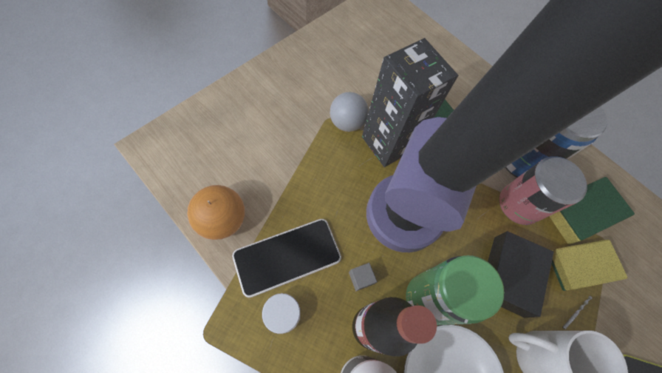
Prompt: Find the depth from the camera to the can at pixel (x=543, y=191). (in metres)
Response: 0.488 m.

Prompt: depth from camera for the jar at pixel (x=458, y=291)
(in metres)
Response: 0.383 m.

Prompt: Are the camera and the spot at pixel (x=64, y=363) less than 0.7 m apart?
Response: No.

